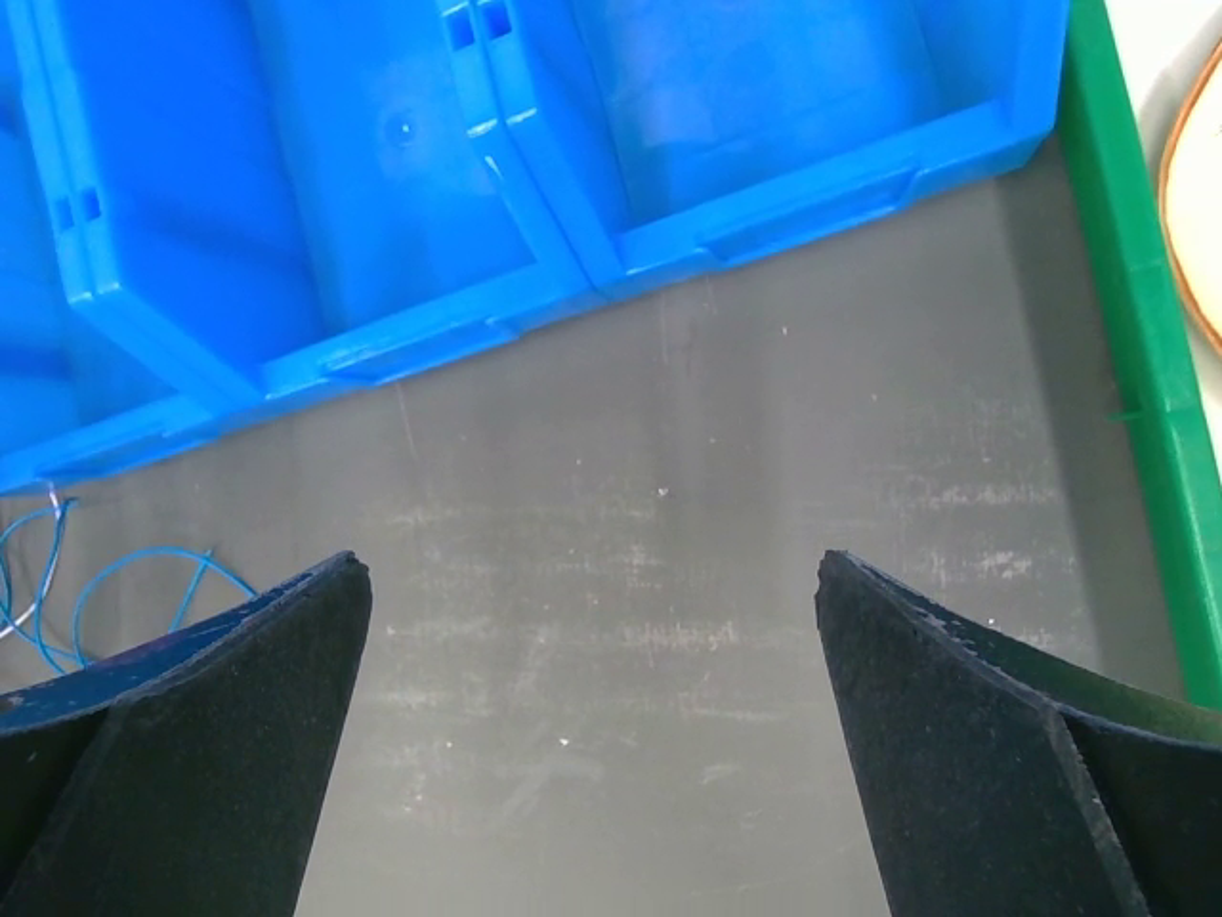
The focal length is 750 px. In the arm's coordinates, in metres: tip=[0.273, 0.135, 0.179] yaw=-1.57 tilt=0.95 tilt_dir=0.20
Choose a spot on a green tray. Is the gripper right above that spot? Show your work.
Green tray: pixel (1144, 383)
Spot straight below the gripper: (707, 534)
Offset right in the picture: about 0.139 m
Offset up in the picture: about 0.049 m
Picture right, in the arm's axes = (cos(yaw), sin(yaw)) = (cos(-1.57), sin(-1.57)) = (0.001, -1.000)
Picture up, in the arm's axes = (-sin(yaw), cos(yaw)) = (1.000, 0.001)
Move = offset right * picture right + offset up * picture up = 0.139 * (0.001, -1.000) + 0.049 * (1.000, 0.001) = (0.049, -0.139) m
Target = tip + move = (0.273, 0.135) + (0.049, -0.139) = (0.322, -0.004) m
Length of the move = sqrt(0.049^2 + (-0.139)^2) = 0.147 m
Lined up (within 0.02 m)? 0.147 >= 0.02, so no
